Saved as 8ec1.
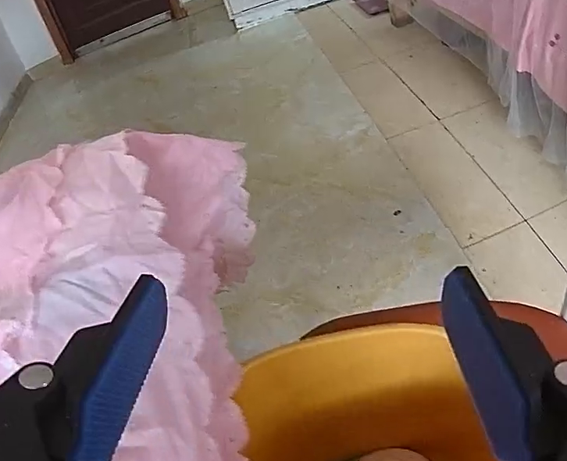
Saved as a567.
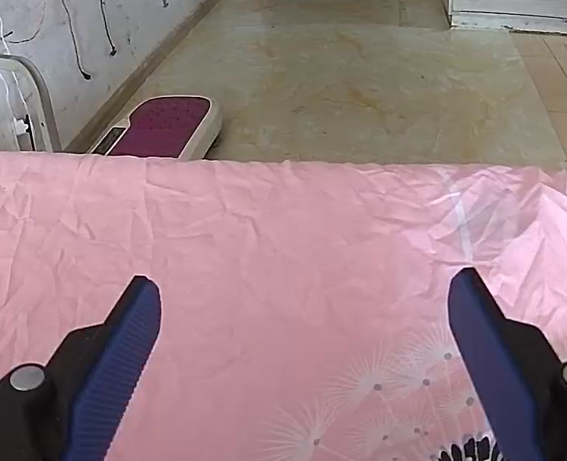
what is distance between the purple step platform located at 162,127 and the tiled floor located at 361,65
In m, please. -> about 0.95 metres
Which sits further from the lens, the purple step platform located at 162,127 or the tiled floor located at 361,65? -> the tiled floor
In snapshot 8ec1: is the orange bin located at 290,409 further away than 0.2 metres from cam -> yes
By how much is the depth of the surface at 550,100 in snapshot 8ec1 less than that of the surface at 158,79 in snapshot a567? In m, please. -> 1.07 metres
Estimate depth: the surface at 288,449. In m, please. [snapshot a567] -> about 0.19 metres
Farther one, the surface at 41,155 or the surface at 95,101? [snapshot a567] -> the surface at 95,101
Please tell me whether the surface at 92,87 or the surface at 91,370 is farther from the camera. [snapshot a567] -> the surface at 92,87
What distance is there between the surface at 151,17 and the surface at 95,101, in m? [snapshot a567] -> about 0.63 metres
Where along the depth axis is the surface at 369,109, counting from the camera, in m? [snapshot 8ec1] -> about 1.59 metres
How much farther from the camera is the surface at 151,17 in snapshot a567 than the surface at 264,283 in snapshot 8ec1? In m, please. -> 0.90 metres
